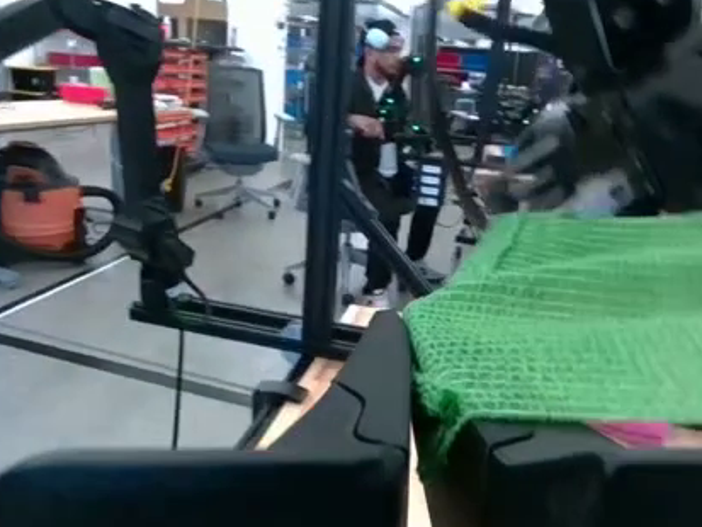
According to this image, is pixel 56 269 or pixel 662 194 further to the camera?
pixel 56 269

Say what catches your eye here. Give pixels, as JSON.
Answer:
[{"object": "flat strip", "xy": [663, 315]}, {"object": "person", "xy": [373, 101]}]

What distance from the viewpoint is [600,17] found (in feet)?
0.698

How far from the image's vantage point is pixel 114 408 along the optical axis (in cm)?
187.4

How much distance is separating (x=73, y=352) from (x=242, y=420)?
32.62 inches

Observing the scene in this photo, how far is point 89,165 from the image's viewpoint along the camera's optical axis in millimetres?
3660

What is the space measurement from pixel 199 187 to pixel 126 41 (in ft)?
12.517

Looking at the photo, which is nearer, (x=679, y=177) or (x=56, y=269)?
(x=679, y=177)

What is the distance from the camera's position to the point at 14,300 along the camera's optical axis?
8.473 ft

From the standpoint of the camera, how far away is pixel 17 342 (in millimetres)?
2232

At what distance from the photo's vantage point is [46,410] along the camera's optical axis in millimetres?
1839

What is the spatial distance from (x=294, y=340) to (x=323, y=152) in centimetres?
25.6

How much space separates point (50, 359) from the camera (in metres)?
2.127

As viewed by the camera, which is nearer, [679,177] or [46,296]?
[679,177]

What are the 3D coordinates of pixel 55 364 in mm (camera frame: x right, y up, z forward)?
(-1128, -385, 2105)

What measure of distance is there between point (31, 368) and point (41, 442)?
1.582 ft

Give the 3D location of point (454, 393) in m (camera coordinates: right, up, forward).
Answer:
(0.014, -0.017, 0.072)

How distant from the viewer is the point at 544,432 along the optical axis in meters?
0.062
